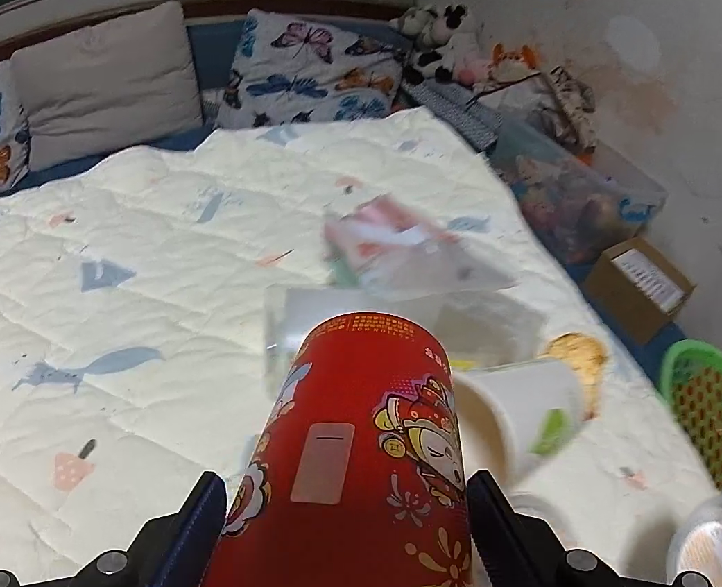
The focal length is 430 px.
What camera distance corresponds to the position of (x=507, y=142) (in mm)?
1050

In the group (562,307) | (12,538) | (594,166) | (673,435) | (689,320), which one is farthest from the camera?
(594,166)

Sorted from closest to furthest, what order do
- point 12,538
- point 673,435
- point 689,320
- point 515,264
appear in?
point 12,538, point 673,435, point 515,264, point 689,320

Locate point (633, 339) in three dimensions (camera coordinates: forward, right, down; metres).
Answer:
(0.804, 0.603, 0.075)

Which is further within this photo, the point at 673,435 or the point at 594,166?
the point at 594,166

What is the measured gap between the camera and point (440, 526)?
0.087 metres

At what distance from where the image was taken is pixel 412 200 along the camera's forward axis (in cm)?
41.3

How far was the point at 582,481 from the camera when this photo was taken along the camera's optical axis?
21.7 cm

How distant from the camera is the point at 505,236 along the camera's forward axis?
39.3 centimetres

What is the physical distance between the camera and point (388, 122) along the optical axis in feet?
1.723

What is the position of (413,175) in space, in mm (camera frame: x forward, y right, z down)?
(442, 55, -126)

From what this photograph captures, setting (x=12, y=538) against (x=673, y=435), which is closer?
(x=12, y=538)

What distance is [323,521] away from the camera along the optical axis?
0.082 m

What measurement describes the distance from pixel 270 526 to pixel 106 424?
16.7 centimetres

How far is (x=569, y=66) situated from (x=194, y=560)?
4.764ft

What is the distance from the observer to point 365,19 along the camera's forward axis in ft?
4.941

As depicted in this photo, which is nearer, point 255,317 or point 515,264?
point 255,317

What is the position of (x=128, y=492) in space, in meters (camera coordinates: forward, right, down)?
(0.173, -0.117, 0.095)

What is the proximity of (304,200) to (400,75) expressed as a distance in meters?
1.306

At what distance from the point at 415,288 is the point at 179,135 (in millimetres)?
1315

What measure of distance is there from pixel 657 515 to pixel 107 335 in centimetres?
38.3

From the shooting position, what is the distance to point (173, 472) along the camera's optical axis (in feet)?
0.611

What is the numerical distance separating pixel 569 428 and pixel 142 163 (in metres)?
0.452
